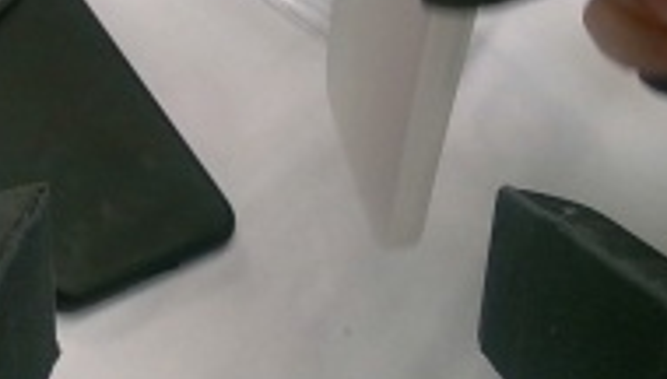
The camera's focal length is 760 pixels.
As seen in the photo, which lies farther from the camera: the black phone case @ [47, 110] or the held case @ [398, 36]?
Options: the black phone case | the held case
the black phone case
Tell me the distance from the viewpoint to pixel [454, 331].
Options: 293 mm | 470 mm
293 mm
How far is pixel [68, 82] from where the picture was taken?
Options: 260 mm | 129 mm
260 mm
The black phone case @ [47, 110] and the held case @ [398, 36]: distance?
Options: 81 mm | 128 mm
128 mm
